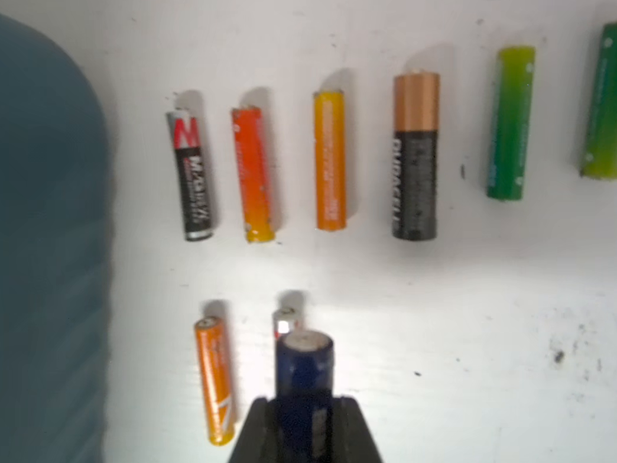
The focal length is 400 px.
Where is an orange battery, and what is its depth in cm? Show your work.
Pixel: (215, 379)
Endpoints: (209, 317), (226, 443)
Size in the image = sqrt((226 - 209)^2 + (443 - 317)^2) = 127 px
Actual size ≈ 4.5 cm
Distance from the camera = focal length * actual size / size in the image = 400 * 4.5 / 127 = 14.2 cm
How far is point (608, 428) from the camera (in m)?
0.135
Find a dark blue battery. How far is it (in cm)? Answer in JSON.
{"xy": [306, 363], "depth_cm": 8.1}
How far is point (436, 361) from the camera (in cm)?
14.0
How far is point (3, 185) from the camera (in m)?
0.090
